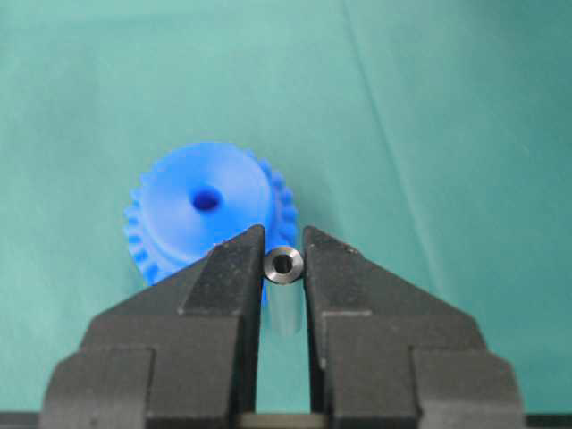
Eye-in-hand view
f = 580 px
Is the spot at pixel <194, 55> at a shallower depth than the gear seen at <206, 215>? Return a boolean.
False

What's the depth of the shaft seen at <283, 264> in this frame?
14.7 cm.

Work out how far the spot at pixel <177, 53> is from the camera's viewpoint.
35.2 cm.

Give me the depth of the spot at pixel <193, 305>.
9.9 cm.

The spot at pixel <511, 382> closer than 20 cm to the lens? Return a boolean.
True

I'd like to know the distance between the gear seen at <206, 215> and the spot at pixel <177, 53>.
14.5 cm.

